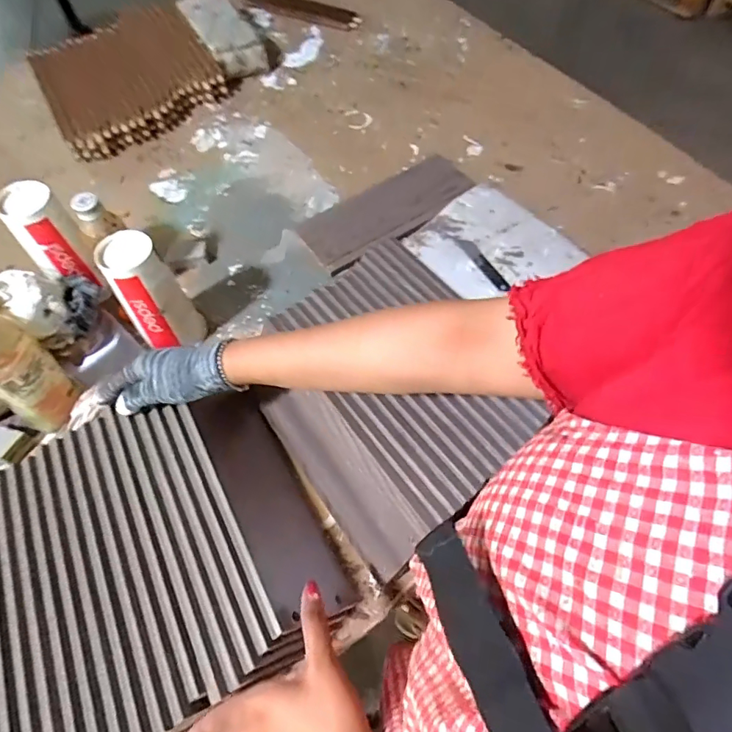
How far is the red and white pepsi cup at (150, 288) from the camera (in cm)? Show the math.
Edge pixels: (110, 235), (184, 345)
Real span ≈ 16.9 cm
Span in pixels = √((184 - 110)² + (345 - 235)²) = 133 px
Focal length ≈ 480 px
Distance = focal length × real span / span in pixels = 480 × 16.9 / 133 = 61.0 cm
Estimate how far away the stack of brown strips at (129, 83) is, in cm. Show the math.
Edge pixels: (54, 120), (210, 52)
Real span ≈ 30.7 cm
Span in pixels = √((210 - 54)² + (120 - 52)²) = 170 px
Distance = focal length × real span / span in pixels = 480 × 30.7 / 170 = 86.7 cm
